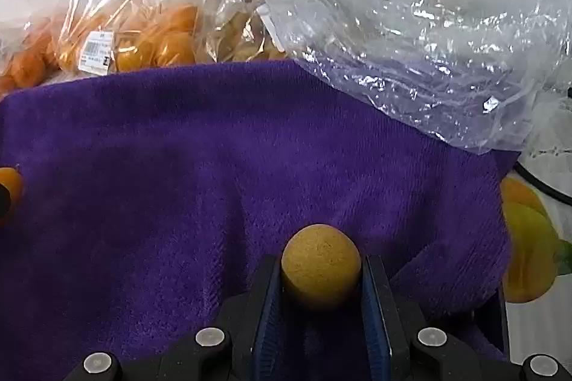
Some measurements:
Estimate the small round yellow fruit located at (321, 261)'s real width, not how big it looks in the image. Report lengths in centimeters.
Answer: The physical width of the small round yellow fruit located at (321, 261) comes out to 2.5 centimeters.
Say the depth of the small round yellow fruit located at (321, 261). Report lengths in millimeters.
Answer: Looking through the camera, the small round yellow fruit located at (321, 261) is about 109 millimeters away.
